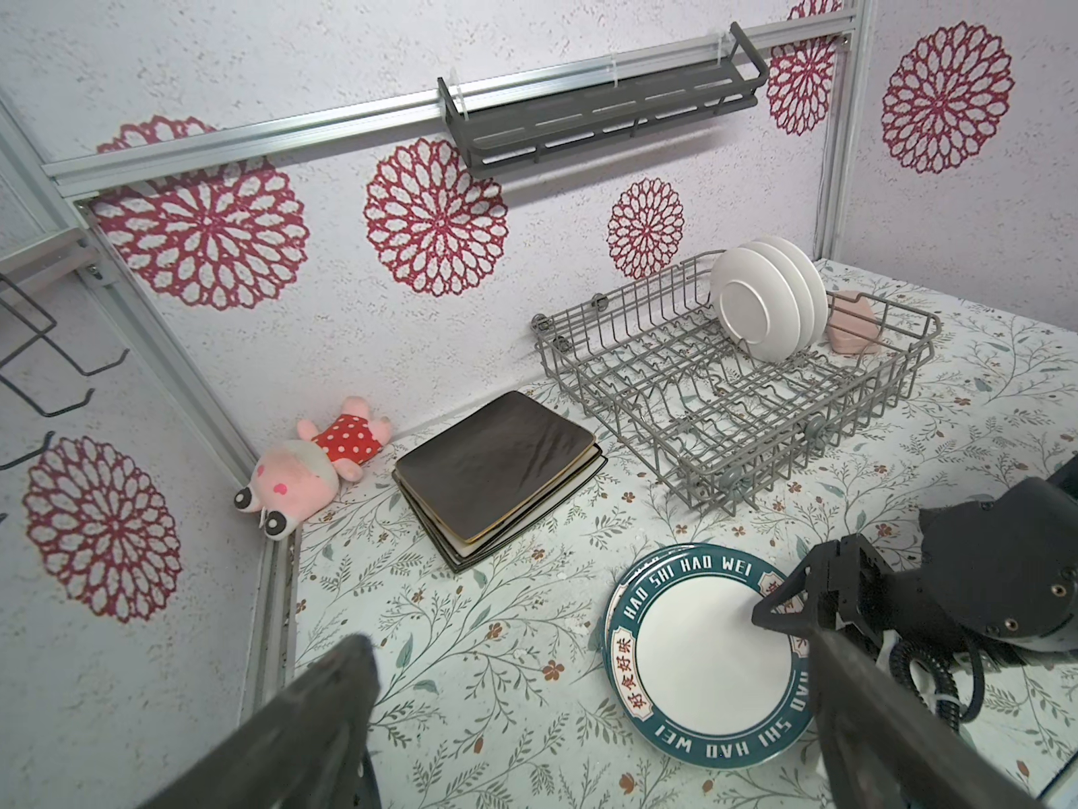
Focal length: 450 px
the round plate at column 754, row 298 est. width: 12 centimeters
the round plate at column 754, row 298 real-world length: 17 centimeters
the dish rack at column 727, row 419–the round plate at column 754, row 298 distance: 17 centimeters
